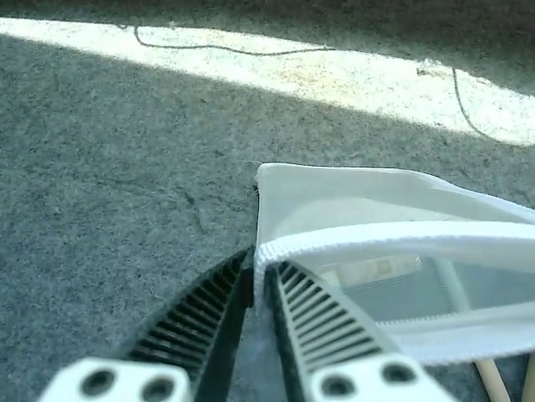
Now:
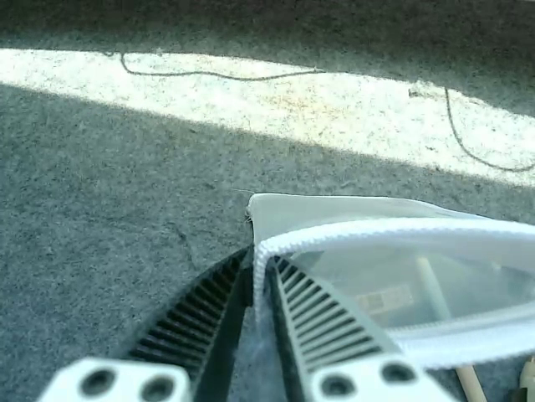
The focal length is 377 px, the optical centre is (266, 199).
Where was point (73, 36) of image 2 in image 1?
[88, 9]
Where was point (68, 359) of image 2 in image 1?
[72, 318]
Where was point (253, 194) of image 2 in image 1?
[262, 164]
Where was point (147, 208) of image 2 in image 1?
[156, 173]
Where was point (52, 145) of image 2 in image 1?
[63, 110]
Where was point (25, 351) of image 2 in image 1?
[28, 308]
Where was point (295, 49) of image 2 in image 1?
[306, 28]
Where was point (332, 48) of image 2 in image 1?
[342, 27]
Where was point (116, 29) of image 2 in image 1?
[131, 4]
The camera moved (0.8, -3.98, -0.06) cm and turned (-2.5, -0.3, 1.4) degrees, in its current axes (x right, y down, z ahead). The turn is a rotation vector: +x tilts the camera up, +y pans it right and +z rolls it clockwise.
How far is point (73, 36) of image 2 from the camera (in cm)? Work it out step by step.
Same point in image 1: (88, 9)
Lens distortion: small
With the camera's turn undone = (88, 9) rotated by (2.5, 0.3, -1.4) degrees = (81, -7)
Parallax in y = -7 − 36 = -43 px
Pixels from centre = -7 − 199 = -206 px
Depth = (focal length × move down − pixels from centre × move ahead) ÷ parallax = (377 × (-3.98) − (-206) × (-0.06)) ÷ (-43) = (-1500.46 − 12.36) ÷ (-43) = -1512.82 ÷ (-43) = 35.2 cm
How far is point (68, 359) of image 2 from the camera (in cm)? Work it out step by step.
Same point in image 1: (72, 318)
Lens distortion: small
With the camera's turn undone = (72, 318) rotated by (2.5, 0.3, -1.4) degrees = (80, 304)
Parallax in y = 304 − 359 = -55 px
Pixels from centre = 304 − 199 = 105 px
Depth = (focal length × move down − pixels from centre × move ahead) ÷ parallax = (377 × (-3.98) − 105 × (-0.06)) ÷ (-55) = (-1500.46 − (-6.3)) ÷ (-55) = -1494.16 ÷ (-55) = 27.2 cm
